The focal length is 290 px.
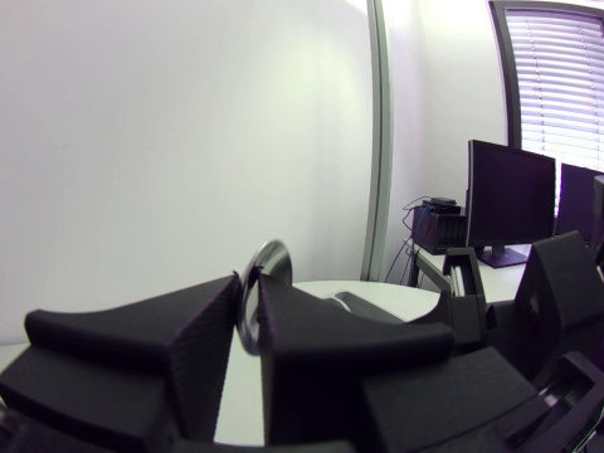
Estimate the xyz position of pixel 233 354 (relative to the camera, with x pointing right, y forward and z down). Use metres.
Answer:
(-0.144, 0.578, 0.288)

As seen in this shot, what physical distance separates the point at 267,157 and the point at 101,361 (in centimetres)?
87.7

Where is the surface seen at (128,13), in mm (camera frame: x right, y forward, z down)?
(-403, 452, -520)

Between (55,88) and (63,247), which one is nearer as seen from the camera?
(55,88)

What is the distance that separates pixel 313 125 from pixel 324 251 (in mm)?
508

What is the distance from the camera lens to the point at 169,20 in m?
0.535

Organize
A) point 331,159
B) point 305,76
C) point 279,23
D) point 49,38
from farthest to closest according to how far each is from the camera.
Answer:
1. point 331,159
2. point 305,76
3. point 279,23
4. point 49,38

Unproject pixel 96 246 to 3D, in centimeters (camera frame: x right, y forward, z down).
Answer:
(-47.7, 54.2, 5.5)

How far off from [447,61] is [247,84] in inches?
71.11

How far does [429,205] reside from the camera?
52.64 inches

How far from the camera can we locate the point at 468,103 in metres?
1.715

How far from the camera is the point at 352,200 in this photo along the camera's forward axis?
1.279 metres

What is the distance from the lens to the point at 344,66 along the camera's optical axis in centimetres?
107.1

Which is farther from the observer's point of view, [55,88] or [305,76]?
[305,76]

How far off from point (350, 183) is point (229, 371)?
3.088ft

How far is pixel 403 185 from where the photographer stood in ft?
5.435

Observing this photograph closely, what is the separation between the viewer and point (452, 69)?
170.8cm

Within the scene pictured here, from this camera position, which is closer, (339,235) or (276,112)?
(276,112)

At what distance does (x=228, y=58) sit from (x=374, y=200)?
660 millimetres

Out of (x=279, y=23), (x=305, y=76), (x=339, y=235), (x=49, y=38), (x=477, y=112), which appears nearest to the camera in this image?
(x=49, y=38)

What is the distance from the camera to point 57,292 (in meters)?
0.476

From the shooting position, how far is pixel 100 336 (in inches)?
1.41

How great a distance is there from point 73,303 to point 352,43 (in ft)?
4.674
